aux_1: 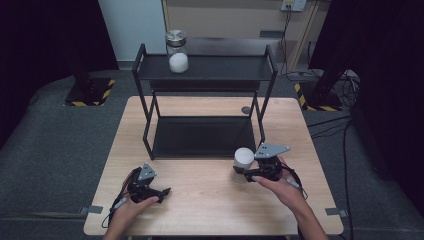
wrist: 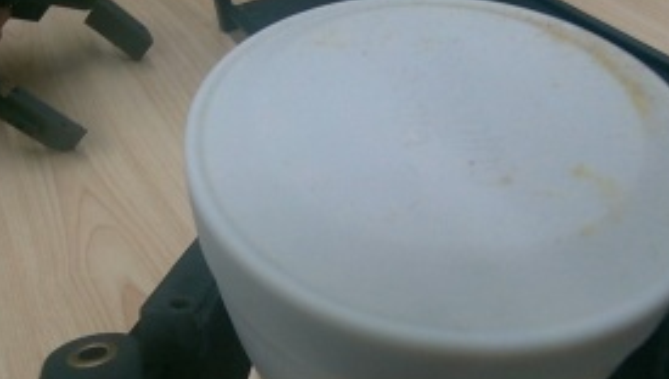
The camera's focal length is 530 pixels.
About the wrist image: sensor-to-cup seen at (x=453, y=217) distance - 5.5 centimetres
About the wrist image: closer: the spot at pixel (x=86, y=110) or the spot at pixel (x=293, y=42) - the spot at pixel (x=293, y=42)
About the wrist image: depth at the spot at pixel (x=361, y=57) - 7.3 centimetres
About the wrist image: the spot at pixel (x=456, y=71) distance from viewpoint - 7.1 centimetres
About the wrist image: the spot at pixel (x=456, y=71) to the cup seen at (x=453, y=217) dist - 2.5 centimetres
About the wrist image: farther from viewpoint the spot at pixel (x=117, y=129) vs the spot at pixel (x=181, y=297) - the spot at pixel (x=117, y=129)
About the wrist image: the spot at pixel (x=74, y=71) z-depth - 36.6 centimetres
